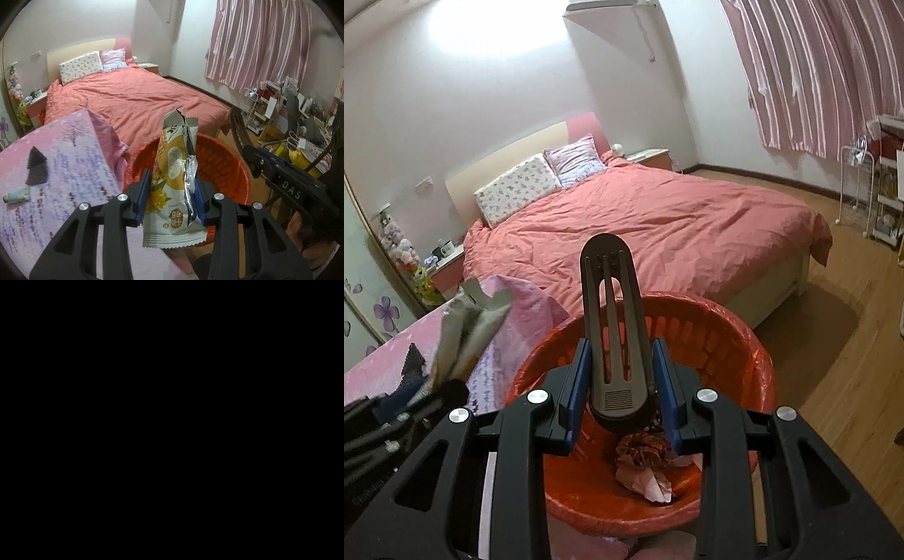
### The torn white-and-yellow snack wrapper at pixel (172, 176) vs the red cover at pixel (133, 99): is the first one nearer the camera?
Yep.

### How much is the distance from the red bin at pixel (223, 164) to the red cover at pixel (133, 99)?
Around 0.927 meters.

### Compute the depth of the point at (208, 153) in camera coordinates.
Roughly 0.368 meters from the viewpoint.

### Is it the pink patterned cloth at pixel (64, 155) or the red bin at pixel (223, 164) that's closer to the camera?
the pink patterned cloth

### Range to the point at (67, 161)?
I'd say 0.228 meters.

